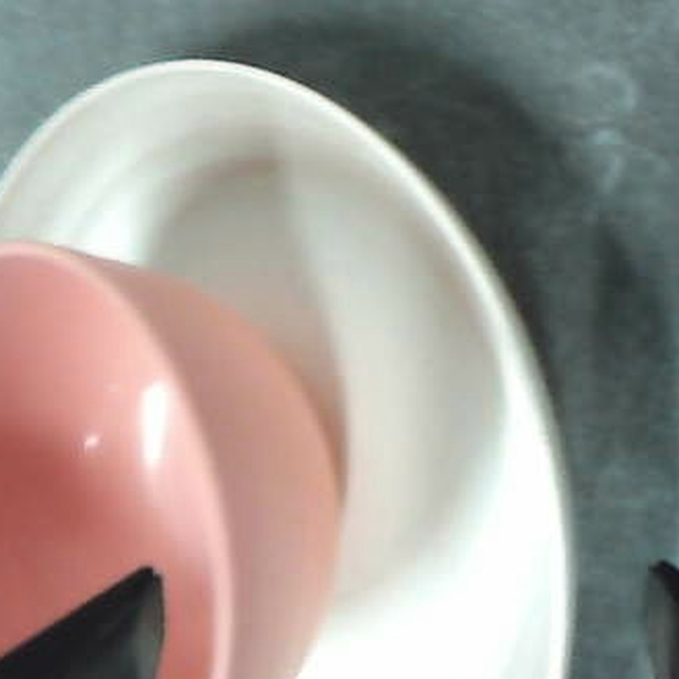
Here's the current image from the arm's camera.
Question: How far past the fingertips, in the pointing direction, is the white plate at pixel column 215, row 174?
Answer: 5.1 inches

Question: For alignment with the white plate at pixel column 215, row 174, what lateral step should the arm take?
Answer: left 1.8 inches

